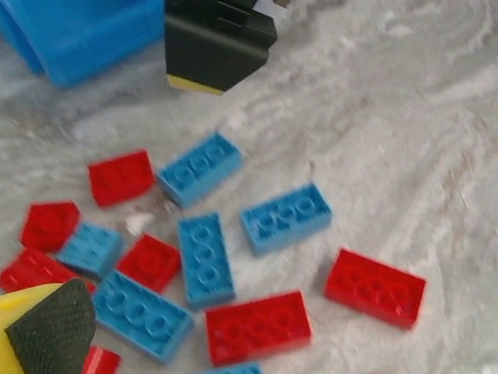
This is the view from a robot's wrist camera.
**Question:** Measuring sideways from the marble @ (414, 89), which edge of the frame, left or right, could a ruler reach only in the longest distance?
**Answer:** left

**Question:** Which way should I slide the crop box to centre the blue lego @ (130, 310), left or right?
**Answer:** left

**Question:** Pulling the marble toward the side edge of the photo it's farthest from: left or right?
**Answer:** left

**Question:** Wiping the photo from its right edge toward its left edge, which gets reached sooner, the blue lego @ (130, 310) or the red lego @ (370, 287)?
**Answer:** the red lego

